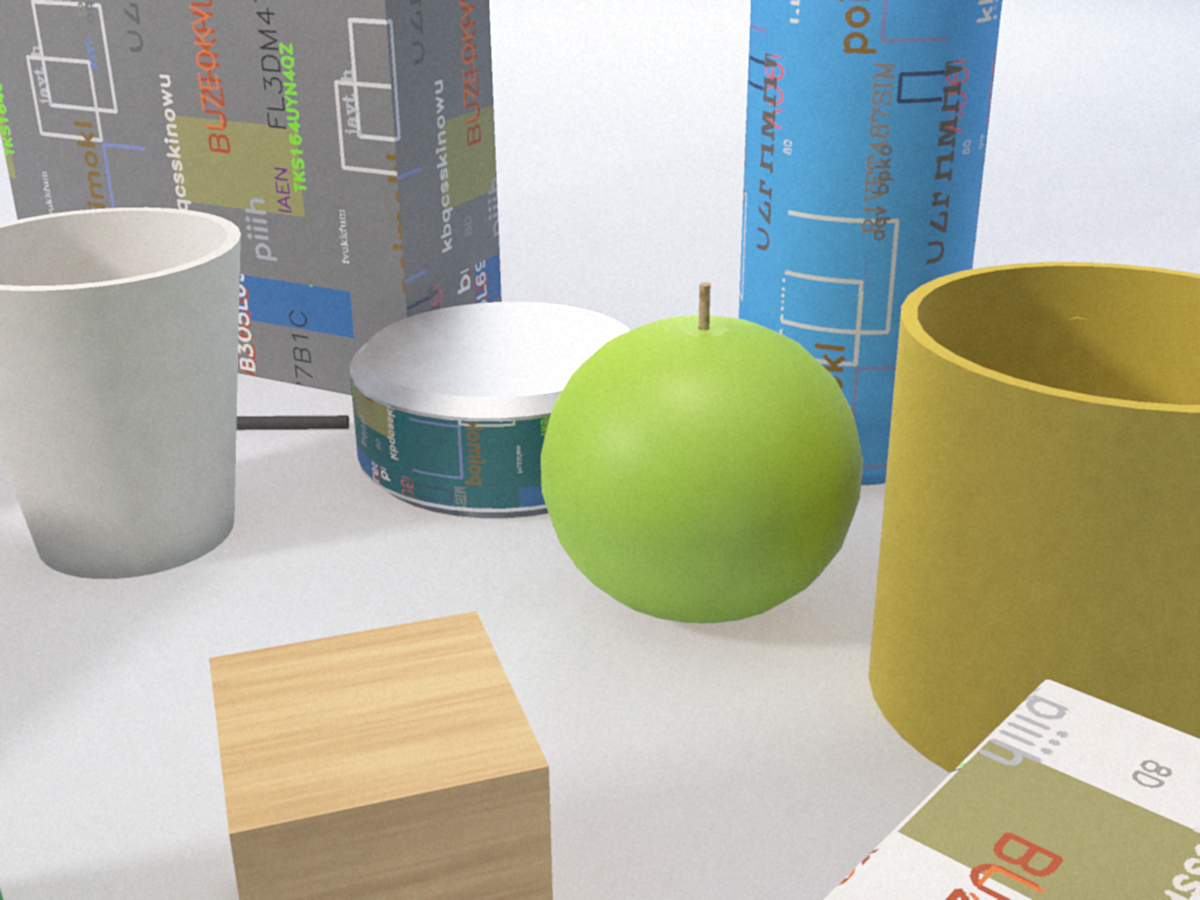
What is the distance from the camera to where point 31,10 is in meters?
0.434

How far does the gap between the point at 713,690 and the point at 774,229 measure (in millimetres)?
129

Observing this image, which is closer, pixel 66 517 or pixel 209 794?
pixel 209 794

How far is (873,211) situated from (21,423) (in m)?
0.210

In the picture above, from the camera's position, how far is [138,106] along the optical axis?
16.89 inches

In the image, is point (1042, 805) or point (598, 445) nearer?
point (1042, 805)

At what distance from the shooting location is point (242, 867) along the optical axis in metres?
0.181

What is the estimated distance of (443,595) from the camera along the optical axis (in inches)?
12.63

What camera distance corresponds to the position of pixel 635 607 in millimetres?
297

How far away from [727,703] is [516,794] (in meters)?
0.097

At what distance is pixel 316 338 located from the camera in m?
0.433

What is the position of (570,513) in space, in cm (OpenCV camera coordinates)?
(-0.6, 1.4, 28.7)

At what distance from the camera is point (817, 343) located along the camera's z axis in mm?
352

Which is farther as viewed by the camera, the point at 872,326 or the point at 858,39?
the point at 872,326

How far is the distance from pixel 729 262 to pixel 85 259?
11.49 inches

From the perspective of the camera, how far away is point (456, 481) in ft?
1.145

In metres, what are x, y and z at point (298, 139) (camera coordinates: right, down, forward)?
(-0.091, -0.094, 0.406)
